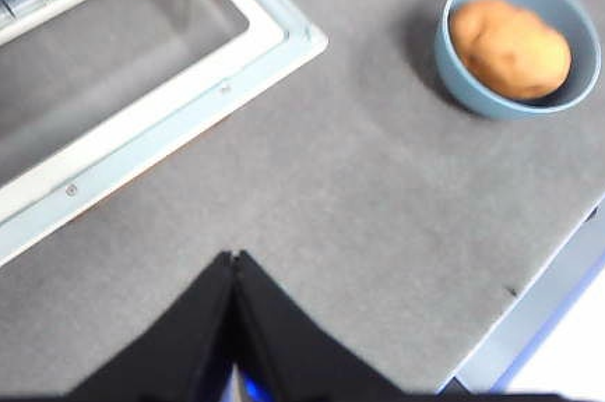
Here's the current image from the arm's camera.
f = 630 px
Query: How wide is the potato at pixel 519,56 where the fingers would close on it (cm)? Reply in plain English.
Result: To grasp the potato at pixel 519,56, the gripper must open about 6.2 cm.
